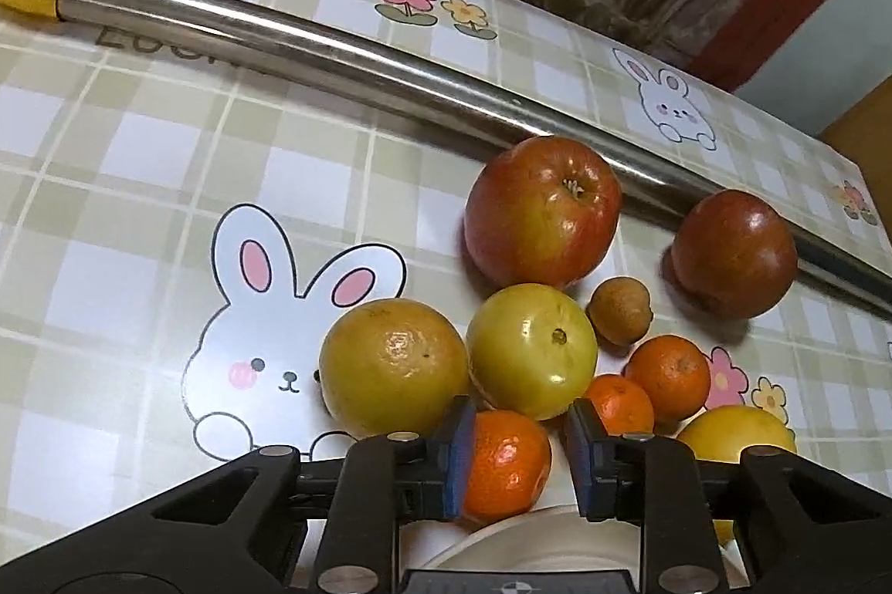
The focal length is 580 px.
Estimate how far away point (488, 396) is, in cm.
19.4
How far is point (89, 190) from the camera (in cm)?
16.4
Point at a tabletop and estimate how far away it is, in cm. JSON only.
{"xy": [66, 183], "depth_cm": 15.9}
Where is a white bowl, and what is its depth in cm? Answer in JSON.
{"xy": [529, 538], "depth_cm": 16.5}
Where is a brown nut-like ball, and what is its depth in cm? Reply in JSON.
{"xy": [618, 308], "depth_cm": 23.7}
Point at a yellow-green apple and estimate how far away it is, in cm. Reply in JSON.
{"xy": [530, 350], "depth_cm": 18.3}
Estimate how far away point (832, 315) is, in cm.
36.5
